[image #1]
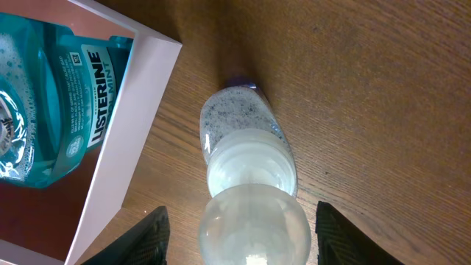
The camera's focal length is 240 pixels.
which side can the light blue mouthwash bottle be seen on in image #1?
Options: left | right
left
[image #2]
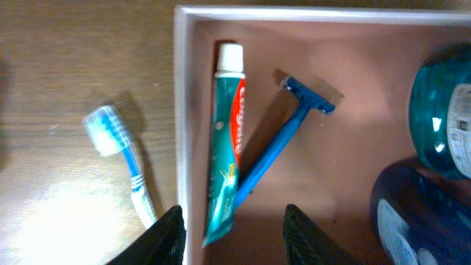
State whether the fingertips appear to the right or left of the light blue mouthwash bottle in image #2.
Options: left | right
left
